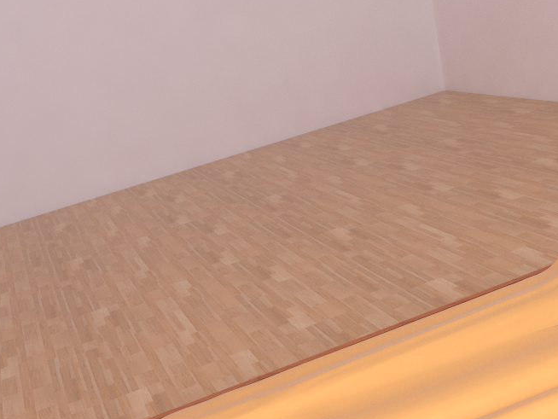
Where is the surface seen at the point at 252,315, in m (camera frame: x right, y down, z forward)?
(-0.10, 0.39, 2.82)

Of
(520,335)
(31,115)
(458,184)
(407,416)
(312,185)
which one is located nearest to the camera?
(407,416)

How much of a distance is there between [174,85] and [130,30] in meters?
0.47

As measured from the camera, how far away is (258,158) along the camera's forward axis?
519 cm

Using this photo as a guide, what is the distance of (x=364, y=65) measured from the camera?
5691 millimetres

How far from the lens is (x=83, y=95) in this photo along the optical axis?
495 cm

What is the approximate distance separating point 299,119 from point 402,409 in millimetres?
4244

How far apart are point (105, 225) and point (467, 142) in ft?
7.09

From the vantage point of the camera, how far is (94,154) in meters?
5.06

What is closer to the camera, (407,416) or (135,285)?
(407,416)

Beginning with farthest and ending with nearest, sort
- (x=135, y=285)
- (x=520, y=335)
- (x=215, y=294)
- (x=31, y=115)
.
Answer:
(x=31, y=115), (x=135, y=285), (x=215, y=294), (x=520, y=335)

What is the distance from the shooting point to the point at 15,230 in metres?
4.73

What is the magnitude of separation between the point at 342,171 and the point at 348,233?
3.39ft

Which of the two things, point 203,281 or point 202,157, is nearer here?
point 203,281

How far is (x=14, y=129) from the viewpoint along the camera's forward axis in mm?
4822

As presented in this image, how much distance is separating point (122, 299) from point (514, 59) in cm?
324

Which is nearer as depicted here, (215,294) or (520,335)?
(520,335)

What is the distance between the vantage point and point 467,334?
171 cm

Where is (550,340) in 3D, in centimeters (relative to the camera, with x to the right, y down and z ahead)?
(57, 27, 163)

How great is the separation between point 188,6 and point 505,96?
2.25 meters

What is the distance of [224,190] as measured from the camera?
4577 millimetres

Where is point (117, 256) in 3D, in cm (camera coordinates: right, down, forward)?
(-83, 24, 381)

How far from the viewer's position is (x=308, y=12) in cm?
544
